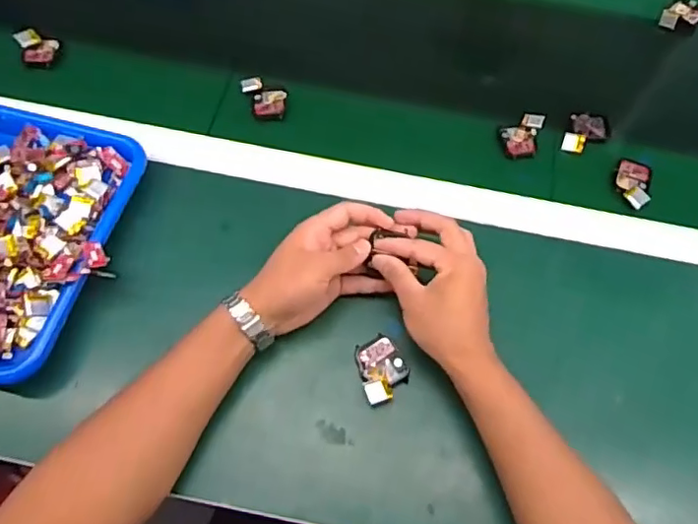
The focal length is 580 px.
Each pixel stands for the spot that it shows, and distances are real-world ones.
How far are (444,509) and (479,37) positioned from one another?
3.390ft

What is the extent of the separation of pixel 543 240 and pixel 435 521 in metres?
0.269

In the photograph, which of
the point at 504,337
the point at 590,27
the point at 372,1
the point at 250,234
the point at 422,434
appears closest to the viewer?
the point at 422,434

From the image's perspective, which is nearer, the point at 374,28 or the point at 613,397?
the point at 613,397

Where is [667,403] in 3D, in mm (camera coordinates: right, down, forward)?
(282, 125, 493)

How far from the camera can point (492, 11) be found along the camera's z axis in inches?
46.07

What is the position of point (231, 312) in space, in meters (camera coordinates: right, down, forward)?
(-0.092, 0.040, 0.462)

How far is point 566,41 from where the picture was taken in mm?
1153

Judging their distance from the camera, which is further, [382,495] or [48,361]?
[48,361]

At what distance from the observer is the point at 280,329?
485 mm

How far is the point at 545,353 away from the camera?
53.5 cm

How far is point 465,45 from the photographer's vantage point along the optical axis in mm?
1227

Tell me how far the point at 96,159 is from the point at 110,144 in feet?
0.063

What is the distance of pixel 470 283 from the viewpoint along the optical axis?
17.60 inches

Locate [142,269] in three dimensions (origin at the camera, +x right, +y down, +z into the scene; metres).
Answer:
(-0.196, 0.007, 0.561)

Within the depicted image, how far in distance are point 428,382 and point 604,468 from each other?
0.586ft

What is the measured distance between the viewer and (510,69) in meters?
1.216

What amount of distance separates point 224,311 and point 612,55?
0.980 m

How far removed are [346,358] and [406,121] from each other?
27.2cm

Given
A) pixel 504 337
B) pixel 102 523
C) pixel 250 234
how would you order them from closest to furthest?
pixel 102 523
pixel 504 337
pixel 250 234

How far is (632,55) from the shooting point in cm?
105.9

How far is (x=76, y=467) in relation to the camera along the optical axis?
417 millimetres
